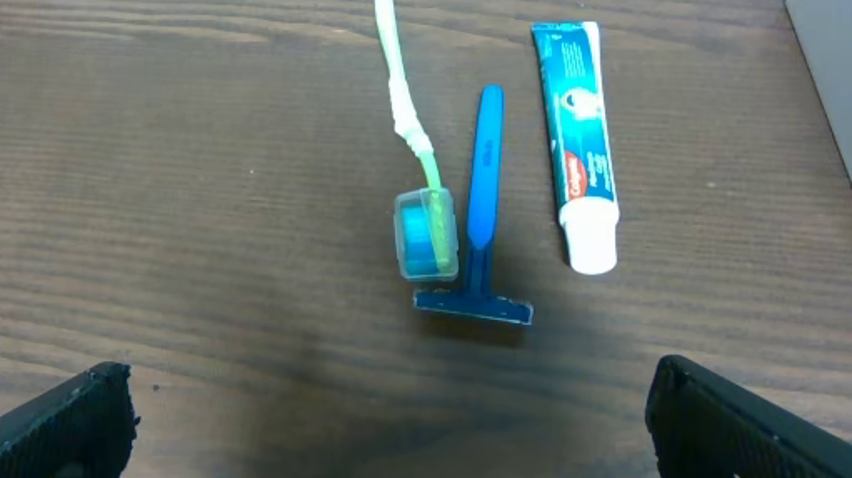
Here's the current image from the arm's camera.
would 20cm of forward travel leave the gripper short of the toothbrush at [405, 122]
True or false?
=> false
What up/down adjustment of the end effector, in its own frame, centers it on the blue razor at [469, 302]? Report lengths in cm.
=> 4.8cm down
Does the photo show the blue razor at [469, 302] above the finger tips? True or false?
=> true
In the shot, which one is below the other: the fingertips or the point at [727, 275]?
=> the fingertips
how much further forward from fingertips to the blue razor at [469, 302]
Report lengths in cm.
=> 8.8cm
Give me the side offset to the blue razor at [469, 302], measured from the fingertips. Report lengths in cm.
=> 3.3cm right
